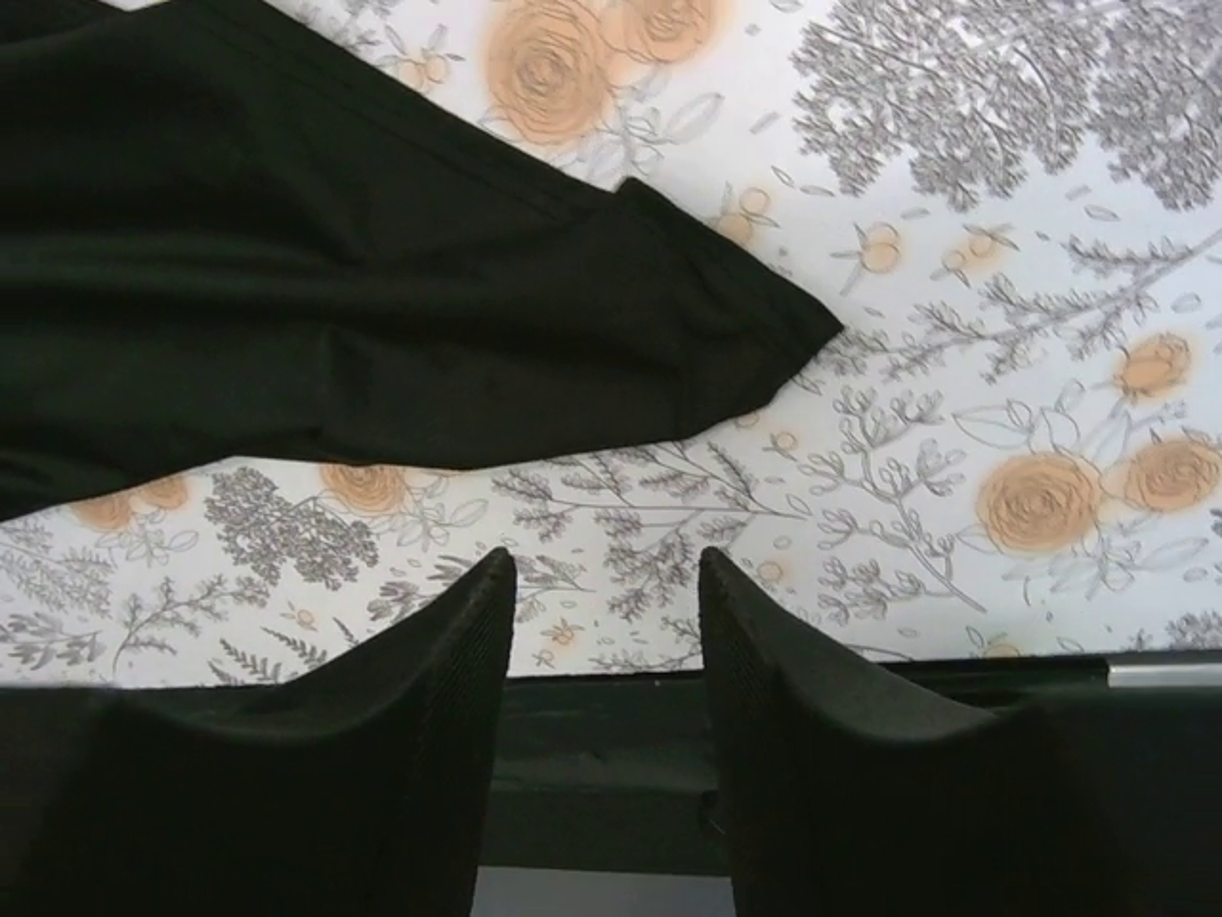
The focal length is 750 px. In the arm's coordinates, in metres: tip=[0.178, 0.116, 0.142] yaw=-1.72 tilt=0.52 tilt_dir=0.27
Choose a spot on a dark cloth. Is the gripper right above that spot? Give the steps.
Dark cloth: at (270, 256)
Where the gripper would land: (690, 388)
Offset right in the picture ≈ -0.155 m
Offset up in the picture ≈ 0.040 m
Picture right, in the arm's axes = (cos(yaw), sin(yaw)) = (cos(-1.72), sin(-1.72)) = (-0.149, -0.989)
Picture up, in the arm's axes = (-sin(yaw), cos(yaw)) = (0.989, -0.149)
Move = offset right × picture right + offset up × picture up = -0.155 × (-0.149, -0.989) + 0.040 × (0.989, -0.149) = (0.063, 0.147) m
Goal = tip + move = (0.178, 0.116) + (0.063, 0.147) = (0.241, 0.263) m
Length of the move = √(0.063² + 0.147²) = 0.160 m
Lined up (within 0.02 m)? 0.160 ≥ 0.02, so no
